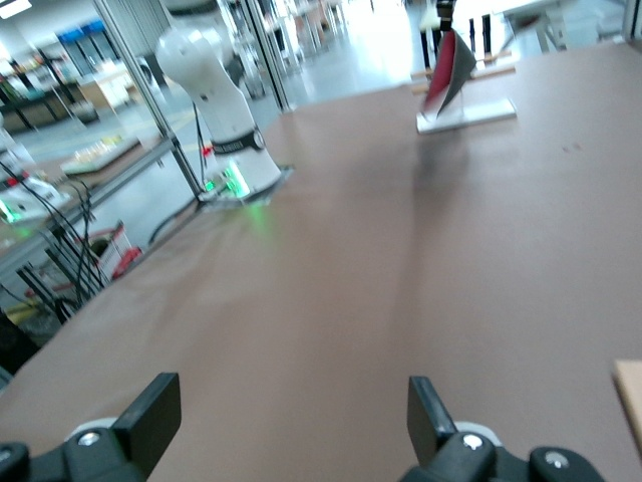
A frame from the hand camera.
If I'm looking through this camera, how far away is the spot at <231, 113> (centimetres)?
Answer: 86.7
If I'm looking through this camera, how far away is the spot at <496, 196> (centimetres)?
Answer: 69.3
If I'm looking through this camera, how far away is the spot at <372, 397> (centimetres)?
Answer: 44.4
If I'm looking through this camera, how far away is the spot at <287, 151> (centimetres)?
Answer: 117.3
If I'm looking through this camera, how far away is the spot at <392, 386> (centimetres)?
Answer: 44.8
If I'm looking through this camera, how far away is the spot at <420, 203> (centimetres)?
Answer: 74.0
